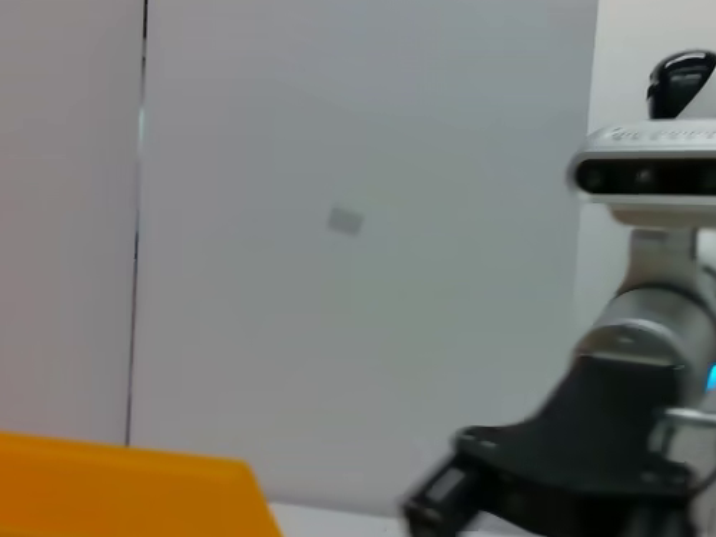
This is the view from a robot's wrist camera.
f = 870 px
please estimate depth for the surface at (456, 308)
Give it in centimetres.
about 76.4 centimetres
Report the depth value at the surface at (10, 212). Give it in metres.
about 0.713 metres
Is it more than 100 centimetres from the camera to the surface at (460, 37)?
no
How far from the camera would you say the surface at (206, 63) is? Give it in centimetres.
about 78.9 centimetres
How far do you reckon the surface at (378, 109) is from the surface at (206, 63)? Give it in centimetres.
about 16.2 centimetres
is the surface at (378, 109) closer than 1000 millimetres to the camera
yes
